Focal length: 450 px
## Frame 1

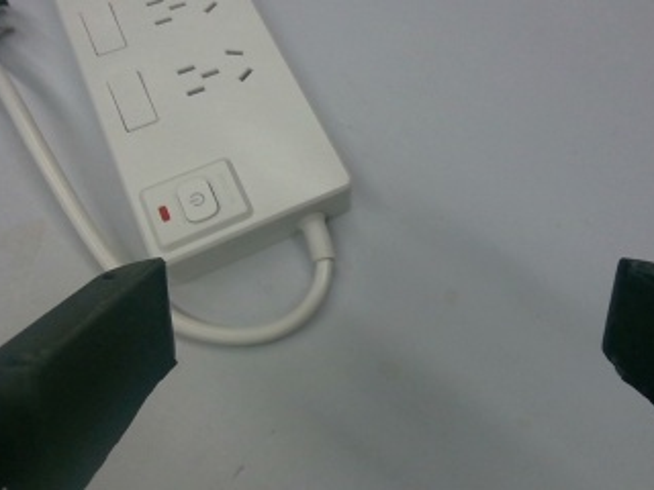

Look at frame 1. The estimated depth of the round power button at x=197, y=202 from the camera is 17.5 cm.
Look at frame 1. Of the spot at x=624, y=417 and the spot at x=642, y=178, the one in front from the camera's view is the spot at x=624, y=417.
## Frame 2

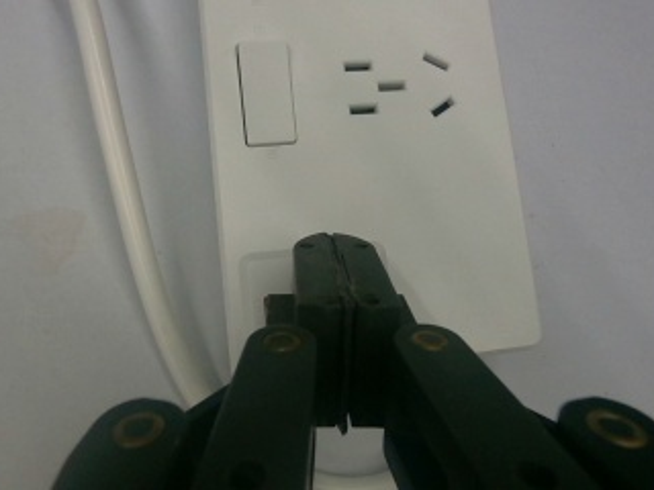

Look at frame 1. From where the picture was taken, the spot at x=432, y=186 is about 21.1 cm away.
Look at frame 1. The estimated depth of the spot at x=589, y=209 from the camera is 20.9 cm.
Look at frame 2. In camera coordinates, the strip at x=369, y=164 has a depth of 12.2 cm.
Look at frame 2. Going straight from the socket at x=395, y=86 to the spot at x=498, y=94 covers 3.0 cm.
